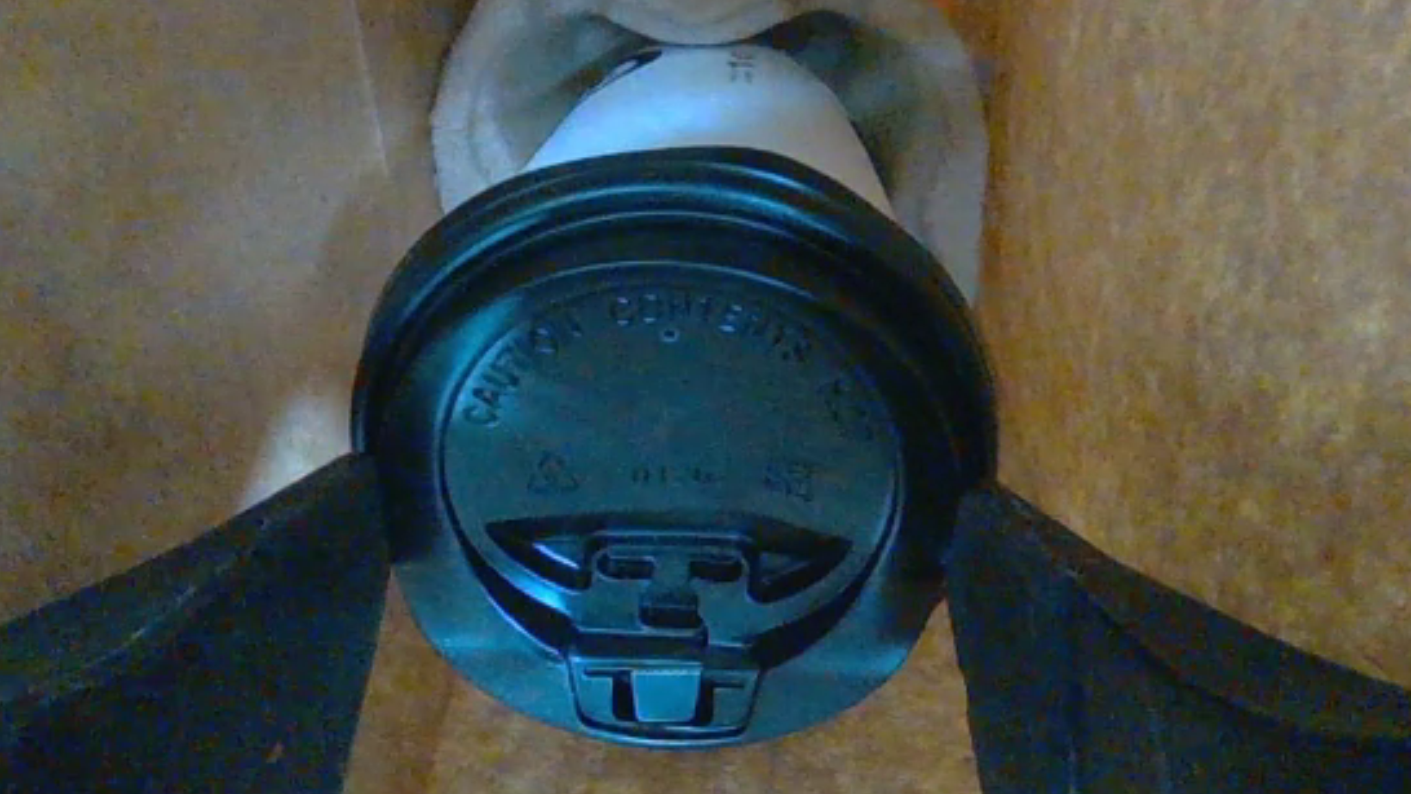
Operator: will need to grip the black lid, how wide is it
No need to be exact.
Robot: approximately 3 in
Operator: depth from camera for the black lid
No need to be exact.
Robot: approximately 5 in
